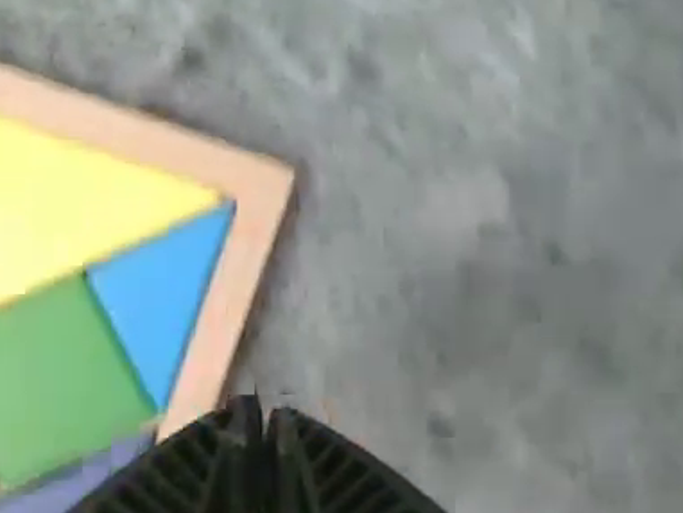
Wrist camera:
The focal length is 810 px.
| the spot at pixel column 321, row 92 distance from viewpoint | 181 millimeters. |
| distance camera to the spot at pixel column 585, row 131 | 187 millimeters. |
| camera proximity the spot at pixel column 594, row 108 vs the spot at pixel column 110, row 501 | The spot at pixel column 110, row 501. |
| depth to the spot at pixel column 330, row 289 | 184 millimeters. |
